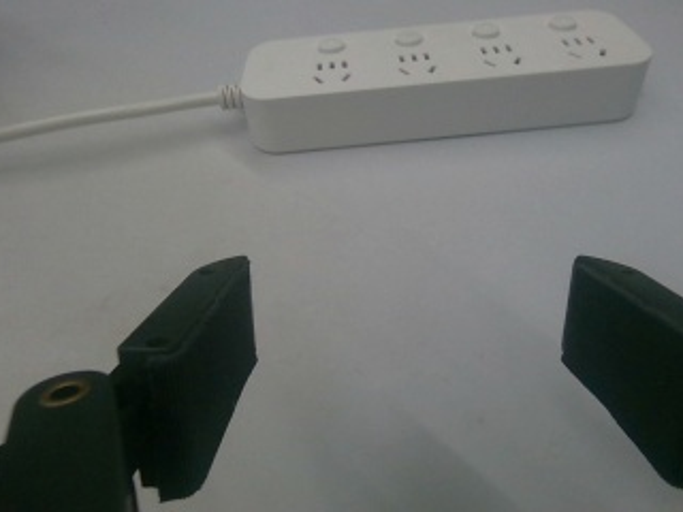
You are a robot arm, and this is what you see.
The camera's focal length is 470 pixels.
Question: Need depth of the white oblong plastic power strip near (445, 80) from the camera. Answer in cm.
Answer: 21.4 cm

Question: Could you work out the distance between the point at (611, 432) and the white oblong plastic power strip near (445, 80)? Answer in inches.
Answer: 6.3 in

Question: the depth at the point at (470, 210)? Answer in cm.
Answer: 19.9 cm

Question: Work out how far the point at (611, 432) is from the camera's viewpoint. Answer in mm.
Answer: 131 mm

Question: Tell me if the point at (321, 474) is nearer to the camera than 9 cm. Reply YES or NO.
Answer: NO

